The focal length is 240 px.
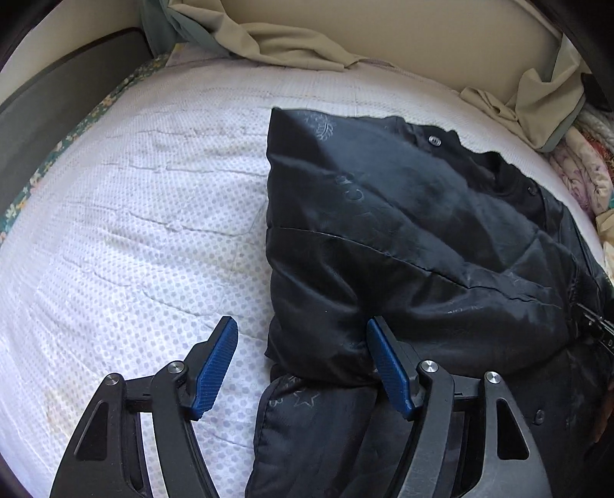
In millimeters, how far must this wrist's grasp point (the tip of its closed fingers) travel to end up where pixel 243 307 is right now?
40

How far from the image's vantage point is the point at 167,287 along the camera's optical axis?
0.151 meters

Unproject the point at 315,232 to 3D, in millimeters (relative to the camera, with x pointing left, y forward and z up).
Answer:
(-7, 109, 13)

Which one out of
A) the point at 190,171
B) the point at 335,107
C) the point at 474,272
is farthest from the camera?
the point at 335,107

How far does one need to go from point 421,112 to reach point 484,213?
29.1 centimetres

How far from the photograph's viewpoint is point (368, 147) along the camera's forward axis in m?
0.129

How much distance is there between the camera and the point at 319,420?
92 mm

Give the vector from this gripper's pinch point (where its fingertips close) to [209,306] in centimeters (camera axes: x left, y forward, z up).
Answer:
(6.0, 1.6, 0.4)

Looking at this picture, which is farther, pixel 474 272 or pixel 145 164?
pixel 145 164

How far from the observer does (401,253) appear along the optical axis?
106 mm

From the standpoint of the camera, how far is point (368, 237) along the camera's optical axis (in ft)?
0.347

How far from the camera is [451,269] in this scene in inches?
4.43

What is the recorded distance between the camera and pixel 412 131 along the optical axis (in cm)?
20.3

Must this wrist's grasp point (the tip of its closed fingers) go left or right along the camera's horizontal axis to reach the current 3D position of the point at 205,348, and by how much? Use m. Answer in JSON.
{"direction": "left", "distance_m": 0.038}

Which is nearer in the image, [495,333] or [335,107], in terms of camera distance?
[495,333]

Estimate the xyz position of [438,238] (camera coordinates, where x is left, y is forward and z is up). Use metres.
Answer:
(-0.082, 0.123, 0.013)

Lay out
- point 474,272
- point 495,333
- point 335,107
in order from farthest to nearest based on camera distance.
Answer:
point 335,107
point 474,272
point 495,333

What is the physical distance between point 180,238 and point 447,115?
502 millimetres

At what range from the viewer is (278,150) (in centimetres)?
13.3

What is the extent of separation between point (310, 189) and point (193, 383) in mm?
101

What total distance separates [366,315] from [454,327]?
0.168 ft

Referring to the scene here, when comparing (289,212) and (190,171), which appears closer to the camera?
(289,212)

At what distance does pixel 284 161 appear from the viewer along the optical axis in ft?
0.418

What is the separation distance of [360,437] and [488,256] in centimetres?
14.6

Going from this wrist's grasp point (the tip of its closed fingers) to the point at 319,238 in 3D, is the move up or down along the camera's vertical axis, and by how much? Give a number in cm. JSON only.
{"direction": "up", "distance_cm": 4.5}

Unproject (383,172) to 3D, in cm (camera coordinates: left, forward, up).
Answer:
(-4.8, 12.3, 5.1)
